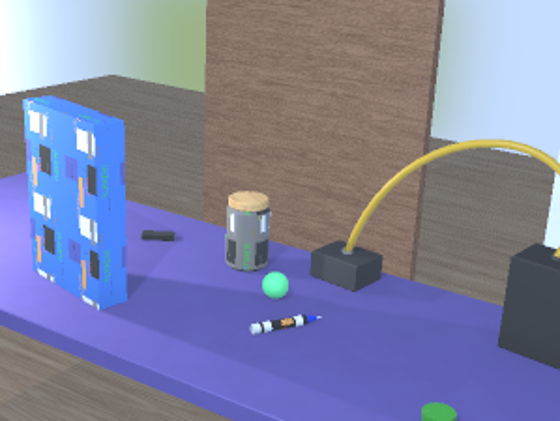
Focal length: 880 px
Along the camera's viewing axis, the box at (77,199) is 1.3m out.
As far as I can tell, the surface at (118,131) is 1.3m from the camera.
The range from the camera to the jar at (248,231) is 1.5m.
